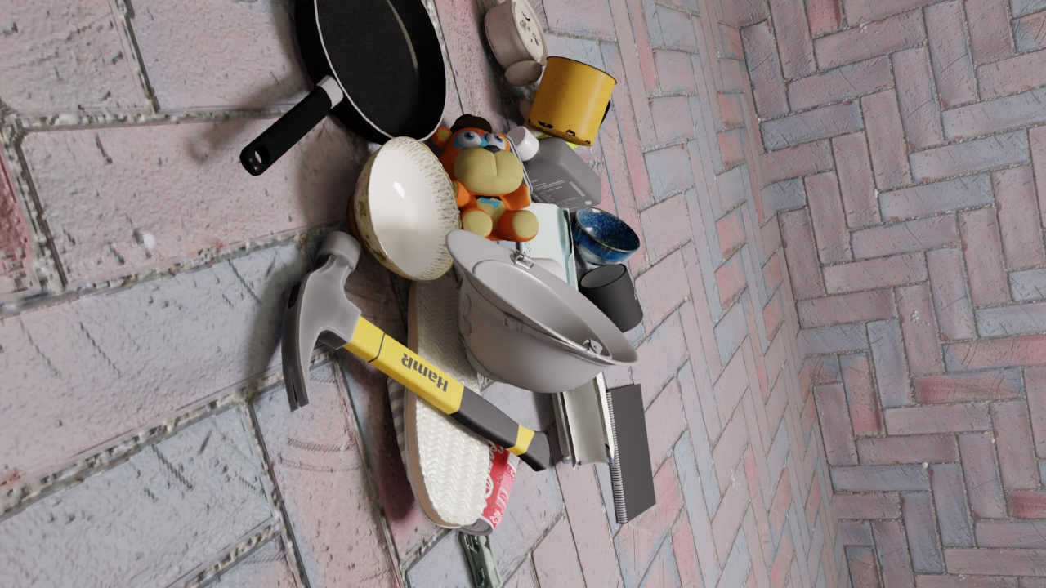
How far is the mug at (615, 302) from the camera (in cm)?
119.1
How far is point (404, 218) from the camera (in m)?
0.715
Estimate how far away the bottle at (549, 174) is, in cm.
104.2
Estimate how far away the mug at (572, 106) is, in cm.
102.5
